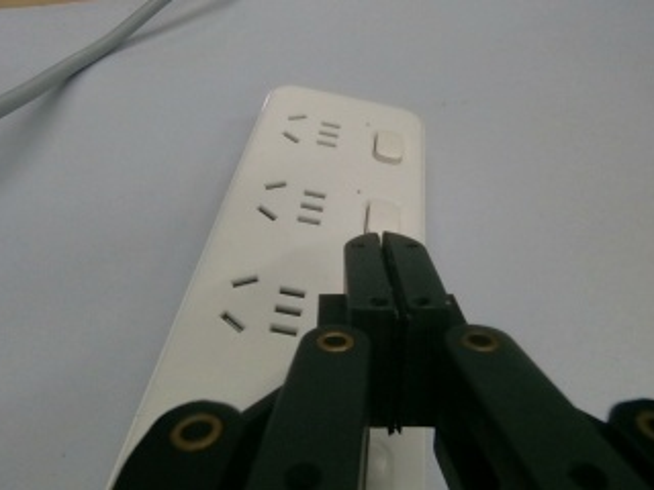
Q1. Report the depth value at point (x=364, y=35). Tell me briefly.
A1. 30.3 cm, roughly.

Q2. Report the depth value at the power strip seen at (x=301, y=235). Tell me briefly.
A2. 14.6 cm, roughly.

Q3. Report the depth value at point (x=303, y=303). Tell me briefly.
A3. 13.0 cm, roughly.

Q4. Report the depth value at point (x=307, y=172). Tell me briefly.
A4. 16.5 cm, roughly.

Q5. Report the depth value at point (x=505, y=268). Tell me briefly.
A5. 18.9 cm, roughly.

Q6. Report the depth value at point (x=389, y=450). Tell me briefly.
A6. 8.9 cm, roughly.

Q7. Range to point (x=348, y=227)? Tell me briefly.
A7. I'd estimate 15.1 cm.

Q8. Distance of point (x=632, y=254) from the lens? Tell me briefly.
A8. About 20.7 cm from the camera.

